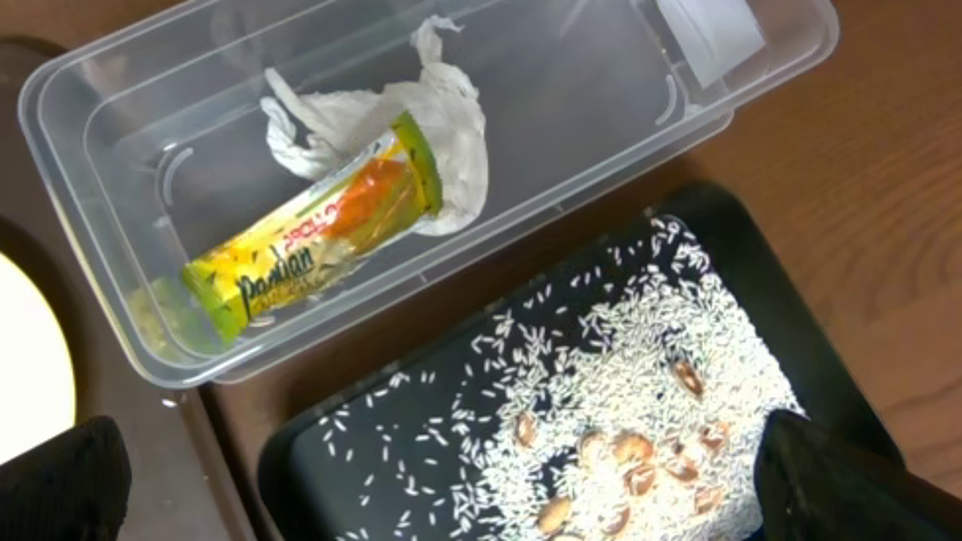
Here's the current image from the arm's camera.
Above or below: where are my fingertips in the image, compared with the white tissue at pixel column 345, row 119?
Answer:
below
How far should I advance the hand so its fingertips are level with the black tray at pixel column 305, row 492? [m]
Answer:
0.162 metres
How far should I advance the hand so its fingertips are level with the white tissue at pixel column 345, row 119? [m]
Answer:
0.242 metres
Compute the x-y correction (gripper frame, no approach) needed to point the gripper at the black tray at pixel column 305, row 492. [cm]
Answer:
left 6.2 centimetres, down 17.5 centimetres
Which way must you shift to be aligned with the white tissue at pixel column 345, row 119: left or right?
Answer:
left
